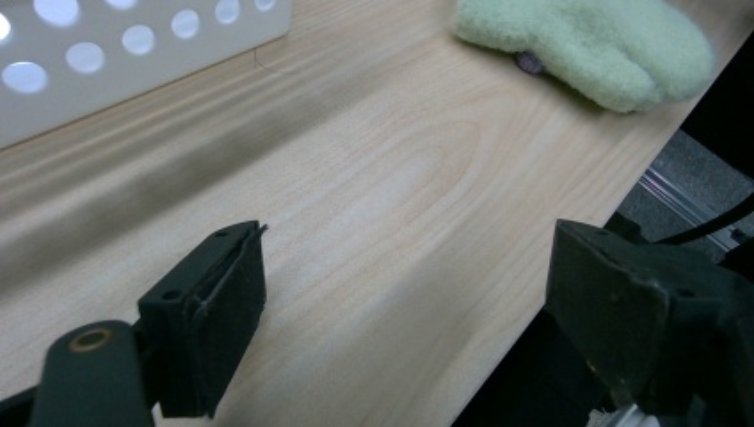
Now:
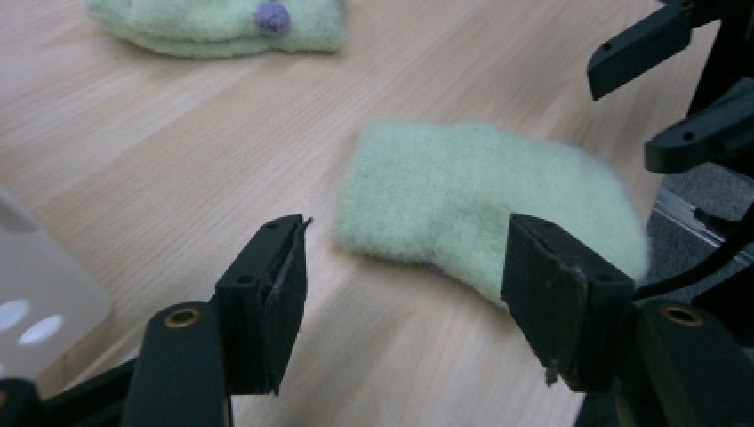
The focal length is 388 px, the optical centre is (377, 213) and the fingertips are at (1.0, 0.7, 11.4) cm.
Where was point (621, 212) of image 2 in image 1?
[694, 35]
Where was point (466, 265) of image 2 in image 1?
[561, 49]
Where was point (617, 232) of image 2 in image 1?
[691, 46]
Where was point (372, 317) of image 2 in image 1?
[476, 86]
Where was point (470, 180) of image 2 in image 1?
out of view
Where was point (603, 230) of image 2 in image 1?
[678, 42]
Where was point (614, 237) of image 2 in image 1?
[687, 48]
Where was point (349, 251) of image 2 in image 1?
[466, 36]
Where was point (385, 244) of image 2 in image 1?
[497, 28]
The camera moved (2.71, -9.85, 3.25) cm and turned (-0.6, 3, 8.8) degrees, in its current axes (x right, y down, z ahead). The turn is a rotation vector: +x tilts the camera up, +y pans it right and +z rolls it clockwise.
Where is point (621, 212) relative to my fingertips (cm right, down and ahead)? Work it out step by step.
Same point in image 1: (694, 35)
Lens distortion: small
Without the rotation = (694, 35) rotated by (0.6, -3, -8.8) degrees = (633, -7)
Parallax in y = -7 - 212 = -219 px
Pixels from centre = -7 - 213 = -220 px
Depth = (focal length * move down - pixels from centre * move ahead) / parallax = (388 * (-9.85) - (-220) * 3.25) / (-219) = (-3821.8 - (-715)) / (-219) = -3106.8 / (-219) = 14.2 cm
Right of the camera = (x - centre x) * depth / focal length = (621 - 377) * 14.2 / 388 = 8.9 cm
Down from the camera = (y - centre y) * depth / focal length = (212 - 213) * 14.2 / 388 = 0.0 cm
From the fingertips = (right, down, depth) - fingertips = (8.9, 0.0, 14.2) - (1.0, 0.7, 11.4) = (7.9, -0.7, 2.8) cm
Would the fingertips close on that exact spot? no
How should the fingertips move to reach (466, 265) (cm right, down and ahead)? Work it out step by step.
Same point in image 1: (561, 49)
Lens distortion: small
Without the rotation = (561, 49) rotated by (0.6, -3, -8.8) degrees = (511, 23)
Parallax in y = 23 - 265 = -242 px
Pixels from centre = 23 - 213 = -190 px
Depth = (focal length * move down - pixels from centre * move ahead) / parallax = (388 * (-9.85) - (-190) * 3.25) / (-242) = (-3821.8 - (-617.5)) / (-242) = -3204.3 / (-242) = 13.2 cm
Right of the camera = (x - centre x) * depth / focal length = (466 - 377) * 13.2 / 388 = 3.0 cm
Down from the camera = (y - centre y) * depth / focal length = (265 - 213) * 13.2 / 388 = 1.8 cm
From the fingertips = (right, down, depth) - fingertips = (3.0, 1.8, 13.2) - (1.0, 0.7, 11.4) = (2.0, 1.1, 1.8) cm
Would the fingertips close on that exact spot? maybe
